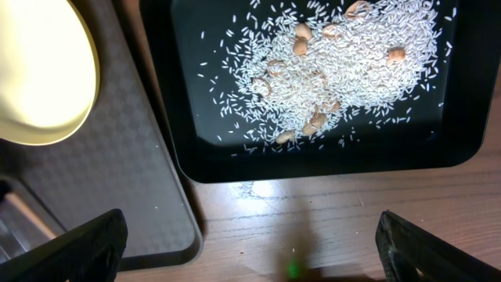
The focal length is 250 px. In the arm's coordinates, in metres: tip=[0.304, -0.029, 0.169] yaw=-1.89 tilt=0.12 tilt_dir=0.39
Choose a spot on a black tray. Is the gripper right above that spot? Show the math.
Black tray: pixel (432, 142)
Going straight down, the gripper lands at: (262, 116)
Error right in the picture ≈ 0.171 m
Error up in the picture ≈ -0.021 m
Picture right, in the arm's axes = (cos(yaw), sin(yaw)) = (cos(-1.89), sin(-1.89)) = (-0.314, -0.949)
Picture up, in the arm's axes = (-sin(yaw), cos(yaw)) = (0.949, -0.314)
Move = error right * picture right + error up * picture up = 0.171 * (-0.314, -0.949) + (-0.021) * (0.949, -0.314) = (-0.074, -0.156) m
Target = tip + move = (0.304, -0.029) + (-0.074, -0.156) = (0.230, -0.185) m
Distance to move = sqrt((-0.074)^2 + (-0.156)^2) = 0.173 m
Lined up (within 0.02 m)? 0.173 >= 0.02, so no
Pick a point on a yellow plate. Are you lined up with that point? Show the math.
Yellow plate: pixel (49, 63)
Going straight down, the gripper lands at: (262, 116)
Error right in the picture ≈ -0.226 m
Error up in the picture ≈ 0.052 m
Picture right, in the arm's axes = (cos(yaw), sin(yaw)) = (cos(-1.89), sin(-1.89)) = (-0.314, -0.949)
Picture up, in the arm's axes = (-sin(yaw), cos(yaw)) = (0.949, -0.314)
Move = error right * picture right + error up * picture up = -0.226 * (-0.314, -0.949) + 0.052 * (0.949, -0.314) = (0.120, 0.198) m
Target = tip + move = (0.304, -0.029) + (0.120, 0.198) = (0.424, 0.169) m
Distance to move = sqrt(0.120^2 + 0.198^2) = 0.232 m
Lined up (within 0.02 m)? 0.232 >= 0.02, so no
